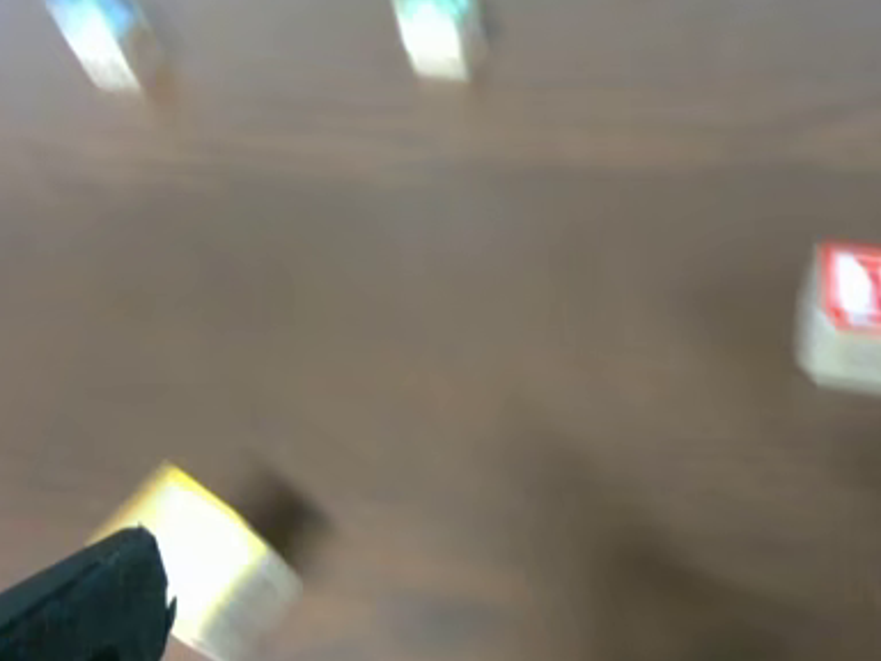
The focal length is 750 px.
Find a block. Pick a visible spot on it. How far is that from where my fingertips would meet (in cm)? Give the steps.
Where the fingertips would meet: at (514, 586), depth ≈ 9.5 cm
Block: at (868, 343), depth ≈ 21.7 cm
Forward = object depth - fingertip depth = 21.7 - 9.5 = 12.2 cm
Right of the fingertips ≈ 10.3 cm
Down from the fingertips ≈ -2.6 cm
Distance = √(forward² + right² + down²) = √(12.2² + 10.3² + (-2.6)²) = 16.2 cm
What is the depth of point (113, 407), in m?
0.264
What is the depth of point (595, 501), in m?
0.224
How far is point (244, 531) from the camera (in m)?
0.197
